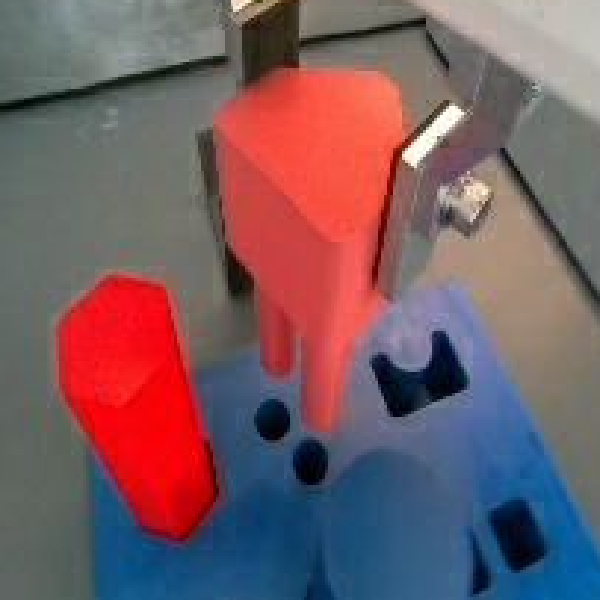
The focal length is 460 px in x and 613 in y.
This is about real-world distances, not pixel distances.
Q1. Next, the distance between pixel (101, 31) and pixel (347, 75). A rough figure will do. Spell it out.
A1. thirty-nine centimetres

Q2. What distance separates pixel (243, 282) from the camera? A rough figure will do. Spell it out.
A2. thirty-four centimetres

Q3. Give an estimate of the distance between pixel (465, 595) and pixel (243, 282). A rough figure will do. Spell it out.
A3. twenty-five centimetres

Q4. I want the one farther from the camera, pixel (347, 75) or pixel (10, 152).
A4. pixel (10, 152)

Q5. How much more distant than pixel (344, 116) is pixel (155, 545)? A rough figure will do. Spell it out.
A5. eight centimetres

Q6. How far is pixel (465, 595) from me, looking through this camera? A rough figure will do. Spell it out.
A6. twelve centimetres

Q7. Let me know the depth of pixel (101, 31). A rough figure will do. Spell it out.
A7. forty-four centimetres

